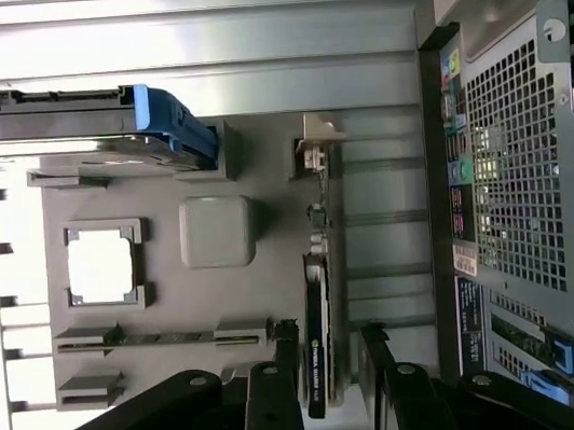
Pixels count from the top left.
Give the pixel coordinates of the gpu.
<316, 304>
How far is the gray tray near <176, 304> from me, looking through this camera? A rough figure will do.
about 31cm
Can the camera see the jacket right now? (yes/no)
no
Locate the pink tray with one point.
not found
